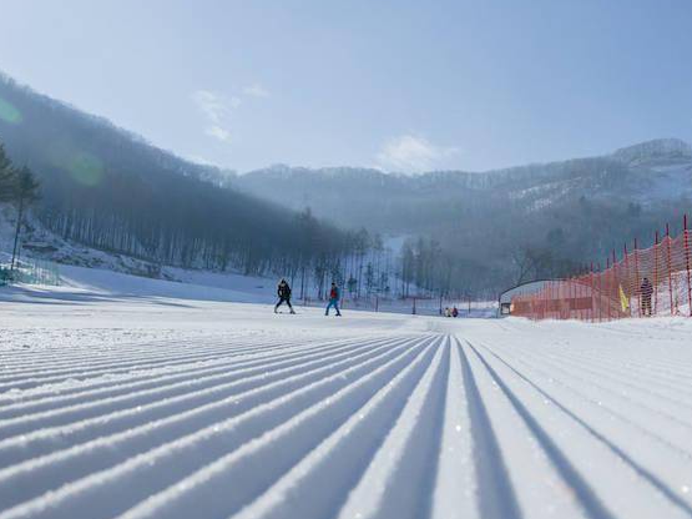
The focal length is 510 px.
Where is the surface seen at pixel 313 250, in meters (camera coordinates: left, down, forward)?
(5.13, -1.01, 75.10)

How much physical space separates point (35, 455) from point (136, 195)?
7367 centimetres

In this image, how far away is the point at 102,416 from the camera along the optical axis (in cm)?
130

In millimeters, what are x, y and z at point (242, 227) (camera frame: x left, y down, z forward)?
(15627, -4366, 75289)

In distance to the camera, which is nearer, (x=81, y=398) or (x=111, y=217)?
(x=81, y=398)

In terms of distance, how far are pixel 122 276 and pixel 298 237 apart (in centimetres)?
4164

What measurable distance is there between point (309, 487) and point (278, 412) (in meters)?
0.61

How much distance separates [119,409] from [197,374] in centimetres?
75

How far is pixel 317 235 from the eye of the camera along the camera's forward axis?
249 feet

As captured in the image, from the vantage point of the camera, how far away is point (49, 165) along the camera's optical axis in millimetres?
74785

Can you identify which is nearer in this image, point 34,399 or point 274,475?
point 274,475

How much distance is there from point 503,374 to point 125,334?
10.1ft

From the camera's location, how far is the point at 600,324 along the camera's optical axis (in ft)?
33.8

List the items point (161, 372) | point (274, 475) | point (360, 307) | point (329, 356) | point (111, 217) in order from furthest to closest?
point (111, 217), point (360, 307), point (329, 356), point (161, 372), point (274, 475)

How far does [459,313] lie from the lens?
51491mm

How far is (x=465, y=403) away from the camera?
1.89 meters

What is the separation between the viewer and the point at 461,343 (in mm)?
5806

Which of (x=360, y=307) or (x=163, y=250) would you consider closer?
(x=360, y=307)

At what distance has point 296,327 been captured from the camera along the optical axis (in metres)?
7.27

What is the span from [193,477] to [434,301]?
70423 millimetres

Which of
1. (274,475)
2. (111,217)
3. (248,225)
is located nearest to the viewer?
(274,475)

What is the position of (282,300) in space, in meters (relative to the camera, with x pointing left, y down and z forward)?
(2.07, 1.34, 15.94)

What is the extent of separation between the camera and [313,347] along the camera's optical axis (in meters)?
3.96
